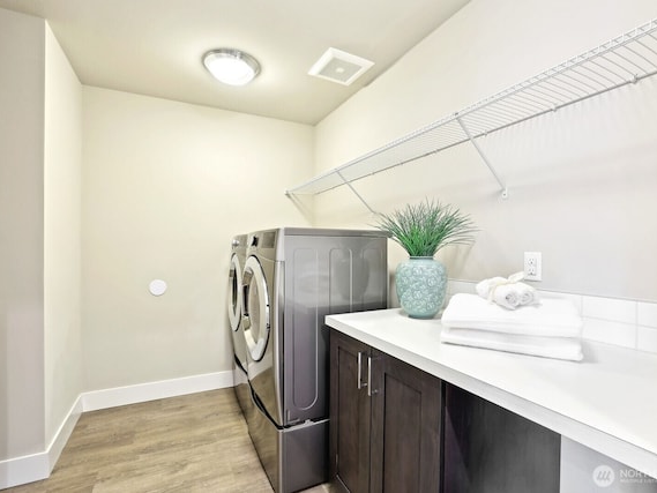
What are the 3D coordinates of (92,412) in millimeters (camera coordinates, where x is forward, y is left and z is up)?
(2474, 1711, -1208)

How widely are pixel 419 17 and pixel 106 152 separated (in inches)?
92.0

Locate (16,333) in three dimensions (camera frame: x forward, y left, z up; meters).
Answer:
(1.74, 1.59, -0.44)

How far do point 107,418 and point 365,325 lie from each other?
7.09 feet

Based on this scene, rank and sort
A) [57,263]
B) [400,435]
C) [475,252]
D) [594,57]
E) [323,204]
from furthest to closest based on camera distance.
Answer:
[323,204] → [57,263] → [475,252] → [400,435] → [594,57]

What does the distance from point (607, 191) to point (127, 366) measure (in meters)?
3.10

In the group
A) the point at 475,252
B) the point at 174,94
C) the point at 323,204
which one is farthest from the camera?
the point at 323,204

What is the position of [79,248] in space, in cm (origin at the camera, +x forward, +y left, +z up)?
(245, 179, -2)

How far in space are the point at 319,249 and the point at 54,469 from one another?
6.12 ft

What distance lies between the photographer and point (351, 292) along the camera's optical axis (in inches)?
69.5

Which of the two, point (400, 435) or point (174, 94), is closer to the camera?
point (400, 435)

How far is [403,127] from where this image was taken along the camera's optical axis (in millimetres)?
2093

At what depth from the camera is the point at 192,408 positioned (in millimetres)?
2531

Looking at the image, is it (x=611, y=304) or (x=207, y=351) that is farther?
(x=207, y=351)

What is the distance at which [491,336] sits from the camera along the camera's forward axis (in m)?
1.06

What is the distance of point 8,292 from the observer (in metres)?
1.72

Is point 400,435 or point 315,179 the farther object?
point 315,179

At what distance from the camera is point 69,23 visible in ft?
6.04

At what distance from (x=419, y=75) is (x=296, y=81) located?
3.00 feet

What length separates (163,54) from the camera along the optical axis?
211 centimetres

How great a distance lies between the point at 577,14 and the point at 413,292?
1189 mm

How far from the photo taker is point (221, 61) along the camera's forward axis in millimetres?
2107

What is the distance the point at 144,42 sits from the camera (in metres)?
2.00
